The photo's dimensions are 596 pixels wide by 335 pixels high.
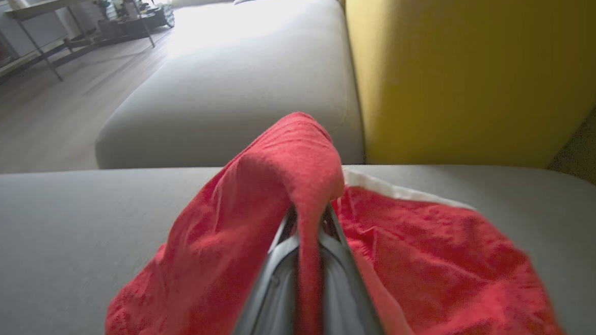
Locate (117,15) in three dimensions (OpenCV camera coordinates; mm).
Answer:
(-1745, -1471, 2501)

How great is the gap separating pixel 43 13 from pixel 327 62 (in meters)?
2.222

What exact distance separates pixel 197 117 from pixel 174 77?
0.205 m

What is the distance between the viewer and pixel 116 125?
523mm

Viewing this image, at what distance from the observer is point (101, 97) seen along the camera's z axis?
1.540 metres

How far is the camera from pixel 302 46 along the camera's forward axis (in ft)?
2.286

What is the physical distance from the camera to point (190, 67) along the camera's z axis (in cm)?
65.1

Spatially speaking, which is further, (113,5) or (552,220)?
(113,5)

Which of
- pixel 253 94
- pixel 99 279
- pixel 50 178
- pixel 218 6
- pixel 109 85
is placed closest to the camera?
pixel 99 279

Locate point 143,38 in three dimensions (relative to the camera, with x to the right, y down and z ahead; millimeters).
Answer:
(-1423, -1185, 2386)

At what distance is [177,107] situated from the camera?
1.683 ft

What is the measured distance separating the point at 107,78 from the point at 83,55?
771 millimetres

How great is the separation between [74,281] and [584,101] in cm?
61.3

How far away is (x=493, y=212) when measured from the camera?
0.254 metres

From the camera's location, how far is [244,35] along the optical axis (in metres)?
0.817

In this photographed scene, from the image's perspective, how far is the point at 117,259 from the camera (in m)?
0.240

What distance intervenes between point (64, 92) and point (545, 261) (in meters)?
2.360

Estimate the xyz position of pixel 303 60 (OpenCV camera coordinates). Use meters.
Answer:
(0.013, -0.257, 0.620)

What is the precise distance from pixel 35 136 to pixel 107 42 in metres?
1.543

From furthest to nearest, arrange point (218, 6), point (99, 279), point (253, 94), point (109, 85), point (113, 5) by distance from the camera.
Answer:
point (218, 6)
point (113, 5)
point (109, 85)
point (253, 94)
point (99, 279)

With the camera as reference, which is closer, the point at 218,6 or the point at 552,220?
the point at 552,220

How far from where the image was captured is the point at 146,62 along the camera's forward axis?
1901mm

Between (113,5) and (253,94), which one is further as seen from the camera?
(113,5)
